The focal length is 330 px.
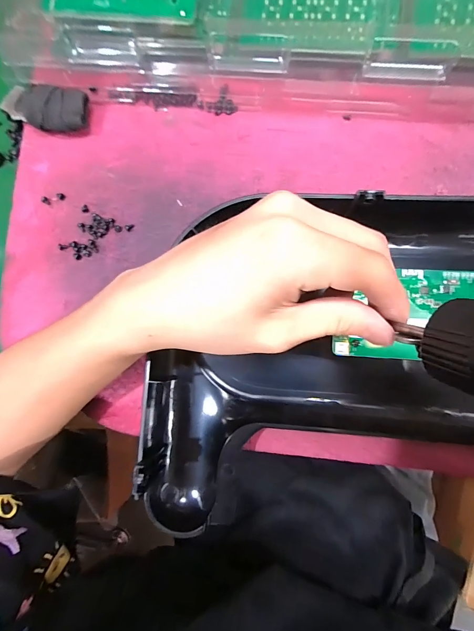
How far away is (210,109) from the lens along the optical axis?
0.26m

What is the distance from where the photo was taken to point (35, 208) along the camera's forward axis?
0.26 metres

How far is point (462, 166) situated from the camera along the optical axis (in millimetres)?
231

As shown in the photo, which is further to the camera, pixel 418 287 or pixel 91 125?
pixel 91 125

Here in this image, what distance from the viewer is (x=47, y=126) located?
247 mm

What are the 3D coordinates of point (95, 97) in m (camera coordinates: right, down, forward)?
(-0.113, -0.174, 0.262)

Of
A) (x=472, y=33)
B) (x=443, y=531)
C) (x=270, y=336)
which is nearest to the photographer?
(x=270, y=336)

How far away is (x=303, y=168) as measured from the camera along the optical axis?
242 mm

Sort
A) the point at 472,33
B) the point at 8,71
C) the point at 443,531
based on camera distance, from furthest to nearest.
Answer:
the point at 443,531, the point at 8,71, the point at 472,33

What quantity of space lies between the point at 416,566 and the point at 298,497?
0.13m

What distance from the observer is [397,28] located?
219 millimetres

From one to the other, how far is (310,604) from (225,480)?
0.17 metres

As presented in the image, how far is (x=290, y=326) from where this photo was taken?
5.93 inches

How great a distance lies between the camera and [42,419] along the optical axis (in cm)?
20.1

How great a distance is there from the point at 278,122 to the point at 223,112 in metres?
0.04

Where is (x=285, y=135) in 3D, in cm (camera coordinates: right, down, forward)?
(3.6, -13.5, 24.5)

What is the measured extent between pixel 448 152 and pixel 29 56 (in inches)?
12.57

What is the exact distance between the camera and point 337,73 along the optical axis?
23.2 centimetres

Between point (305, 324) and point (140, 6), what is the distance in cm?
24.3

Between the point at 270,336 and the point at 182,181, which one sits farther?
the point at 182,181

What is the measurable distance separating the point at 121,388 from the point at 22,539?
4.55 inches

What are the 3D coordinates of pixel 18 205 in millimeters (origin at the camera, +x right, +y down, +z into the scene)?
(-171, -86, 256)
